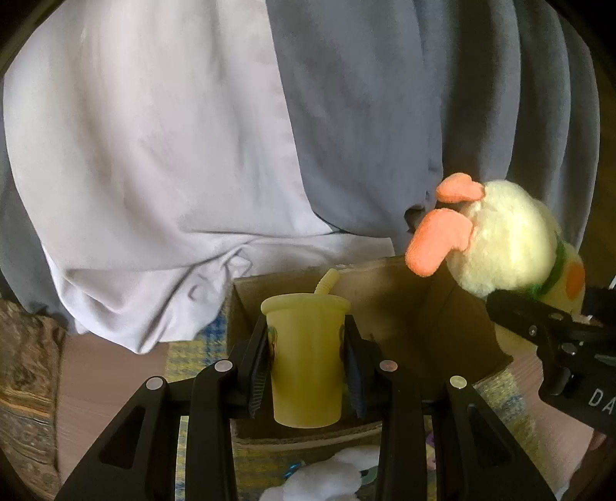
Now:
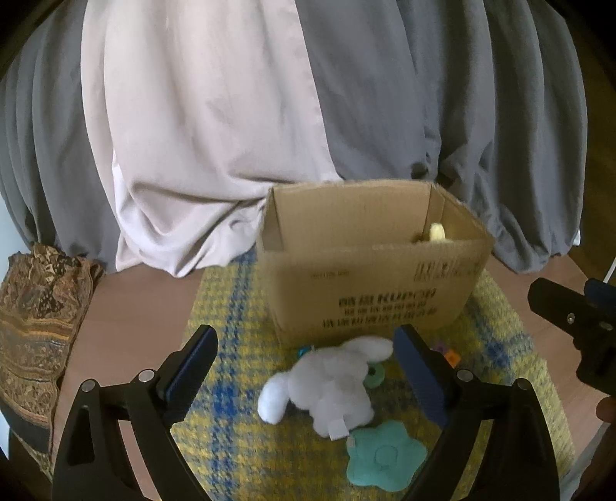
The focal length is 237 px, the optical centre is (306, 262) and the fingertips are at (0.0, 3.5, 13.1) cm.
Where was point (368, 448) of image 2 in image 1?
out of view
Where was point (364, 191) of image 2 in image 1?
[350, 276]
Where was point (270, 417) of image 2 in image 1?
out of view
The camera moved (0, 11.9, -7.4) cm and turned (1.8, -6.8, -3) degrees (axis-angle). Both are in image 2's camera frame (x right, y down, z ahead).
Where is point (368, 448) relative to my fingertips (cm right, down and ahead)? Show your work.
Same point in image 1: out of view, so can't triangulate
Depth: about 16.0 cm
Right of the camera: about 5.6 cm
Down from the camera: about 16.8 cm
Offset = (right, down, depth) - fingertips = (5.6, 16.8, 16.0) - (0.0, 3.5, 13.1) = (5.6, 13.3, 2.9) cm
Would closing now pinch that exact spot? no
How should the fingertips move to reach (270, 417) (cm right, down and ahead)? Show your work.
Same point in image 1: out of view, so can't triangulate
Depth: about 19.6 cm
Right of the camera: about -3.6 cm
Down from the camera: about 15.4 cm
Offset = (right, down, depth) - fingertips = (-3.6, 15.4, 19.6) - (0.0, 3.5, 13.1) = (-3.6, 11.9, 6.5) cm
Would closing now pinch that exact spot? no
